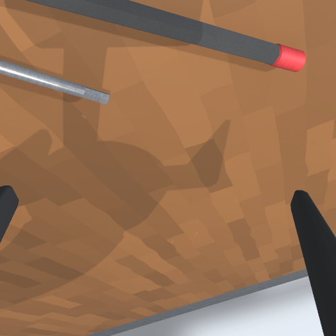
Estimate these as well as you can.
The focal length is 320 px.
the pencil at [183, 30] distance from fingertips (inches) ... 2
